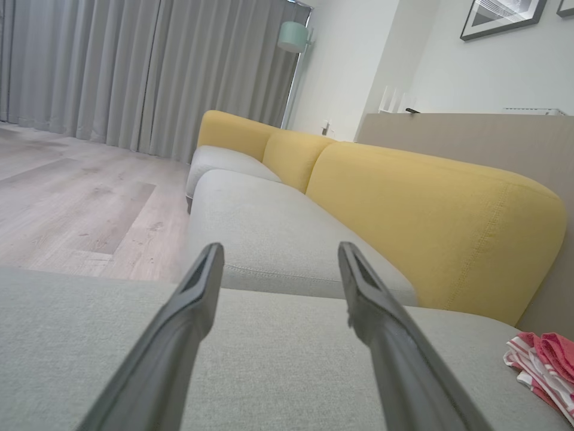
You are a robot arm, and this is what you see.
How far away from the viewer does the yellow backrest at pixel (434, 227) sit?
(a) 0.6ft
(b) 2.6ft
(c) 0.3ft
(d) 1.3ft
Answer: b
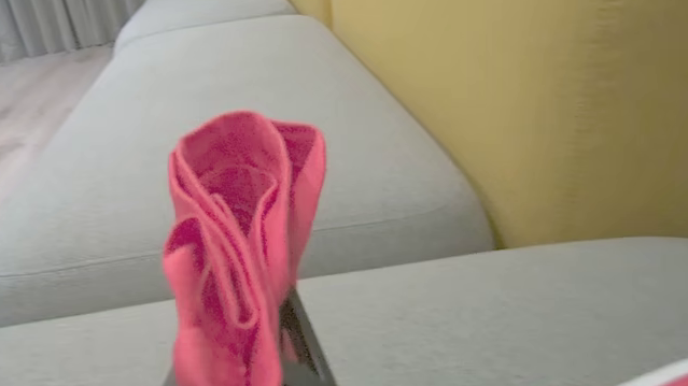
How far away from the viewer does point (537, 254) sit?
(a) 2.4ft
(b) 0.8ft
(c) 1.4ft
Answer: c
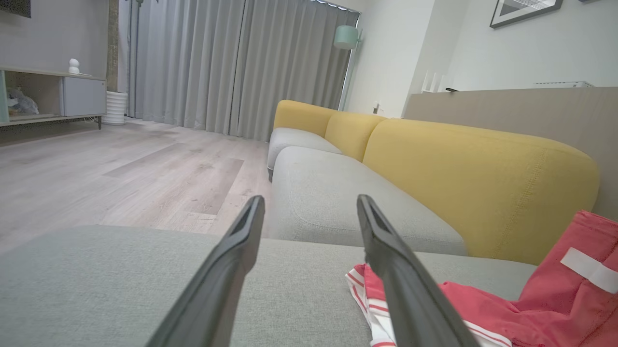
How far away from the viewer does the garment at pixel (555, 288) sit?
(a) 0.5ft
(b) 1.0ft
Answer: b
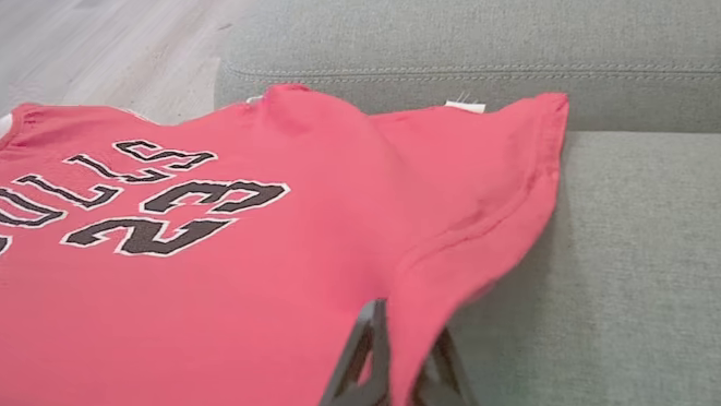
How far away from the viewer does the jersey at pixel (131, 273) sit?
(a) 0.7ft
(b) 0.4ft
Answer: a
